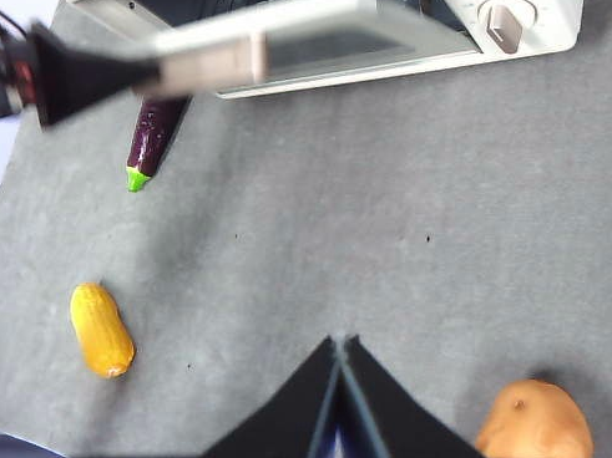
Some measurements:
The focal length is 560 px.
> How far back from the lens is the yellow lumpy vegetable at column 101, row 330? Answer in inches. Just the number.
24.3
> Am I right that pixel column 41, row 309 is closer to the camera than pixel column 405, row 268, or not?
Nope
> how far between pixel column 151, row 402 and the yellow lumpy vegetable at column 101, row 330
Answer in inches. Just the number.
3.8
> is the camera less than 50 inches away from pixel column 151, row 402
Yep
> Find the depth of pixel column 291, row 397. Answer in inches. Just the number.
3.8
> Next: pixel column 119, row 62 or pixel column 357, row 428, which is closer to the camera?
pixel column 357, row 428
